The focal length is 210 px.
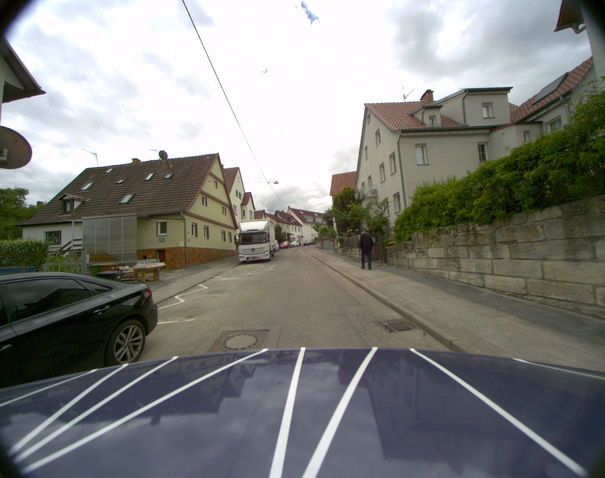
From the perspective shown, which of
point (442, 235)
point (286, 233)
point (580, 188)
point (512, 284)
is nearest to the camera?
point (580, 188)

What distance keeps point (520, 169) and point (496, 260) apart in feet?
5.78

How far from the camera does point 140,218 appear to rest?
51.0 ft

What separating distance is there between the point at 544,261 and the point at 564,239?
1.53 feet

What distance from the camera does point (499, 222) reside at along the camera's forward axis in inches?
165

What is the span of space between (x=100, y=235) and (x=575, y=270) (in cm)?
2131

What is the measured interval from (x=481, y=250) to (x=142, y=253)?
19.2 m

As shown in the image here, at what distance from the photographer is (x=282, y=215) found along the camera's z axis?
193 ft

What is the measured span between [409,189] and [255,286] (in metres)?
10.7

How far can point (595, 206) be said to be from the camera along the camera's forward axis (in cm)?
304

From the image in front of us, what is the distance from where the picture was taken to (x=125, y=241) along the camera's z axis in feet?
47.5

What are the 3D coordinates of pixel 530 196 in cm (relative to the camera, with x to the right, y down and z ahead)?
(381, -76, 357)

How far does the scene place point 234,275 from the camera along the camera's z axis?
37.3 feet

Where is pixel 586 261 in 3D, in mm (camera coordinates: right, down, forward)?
(3982, 283, 2994)

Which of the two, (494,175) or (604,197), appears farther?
(494,175)

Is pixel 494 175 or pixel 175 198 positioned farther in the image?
pixel 175 198

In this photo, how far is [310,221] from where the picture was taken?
6973 cm

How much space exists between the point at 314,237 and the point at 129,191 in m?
55.5

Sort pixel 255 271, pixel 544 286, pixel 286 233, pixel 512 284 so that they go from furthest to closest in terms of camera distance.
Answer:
1. pixel 286 233
2. pixel 255 271
3. pixel 512 284
4. pixel 544 286

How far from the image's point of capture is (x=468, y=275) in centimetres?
506

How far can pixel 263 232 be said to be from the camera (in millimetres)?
16327

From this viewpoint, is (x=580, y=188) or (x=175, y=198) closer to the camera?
(x=580, y=188)

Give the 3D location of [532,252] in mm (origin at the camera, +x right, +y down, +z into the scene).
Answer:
(3976, 200, 3688)
